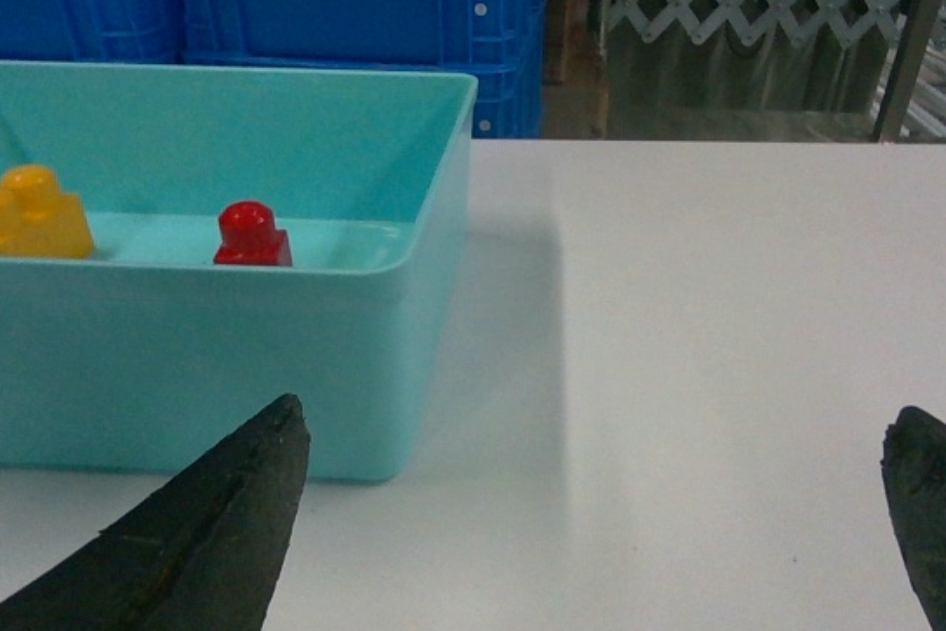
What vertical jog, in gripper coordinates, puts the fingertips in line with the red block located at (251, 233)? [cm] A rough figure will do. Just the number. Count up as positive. -8
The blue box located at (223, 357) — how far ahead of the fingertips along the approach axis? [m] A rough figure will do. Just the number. 0.11
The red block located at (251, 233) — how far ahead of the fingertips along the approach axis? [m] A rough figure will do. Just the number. 0.22
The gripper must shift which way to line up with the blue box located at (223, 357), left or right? left
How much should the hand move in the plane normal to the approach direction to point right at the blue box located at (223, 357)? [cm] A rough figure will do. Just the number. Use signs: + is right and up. -11, -7
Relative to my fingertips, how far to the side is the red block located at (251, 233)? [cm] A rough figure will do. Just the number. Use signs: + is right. -15
